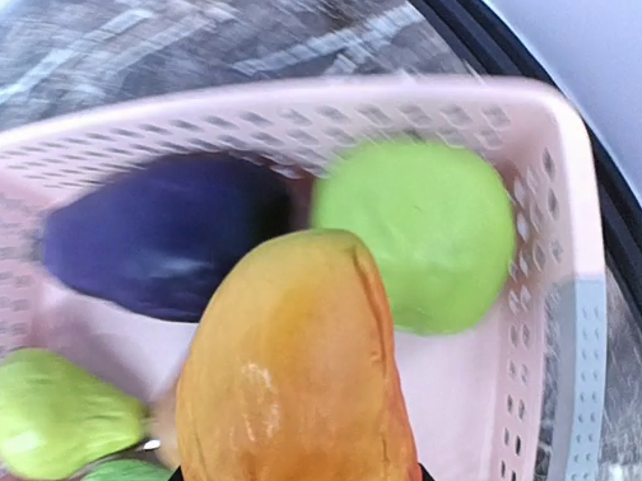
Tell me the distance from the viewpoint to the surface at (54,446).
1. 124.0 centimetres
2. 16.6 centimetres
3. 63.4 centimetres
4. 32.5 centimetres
2
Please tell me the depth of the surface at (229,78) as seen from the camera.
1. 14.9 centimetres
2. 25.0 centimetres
2
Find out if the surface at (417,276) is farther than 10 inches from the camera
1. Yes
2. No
2
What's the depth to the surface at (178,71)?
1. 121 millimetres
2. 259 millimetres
2
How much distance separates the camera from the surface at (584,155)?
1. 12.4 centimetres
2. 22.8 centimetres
1
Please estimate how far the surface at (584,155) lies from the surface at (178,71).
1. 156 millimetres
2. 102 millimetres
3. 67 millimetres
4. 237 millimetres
4
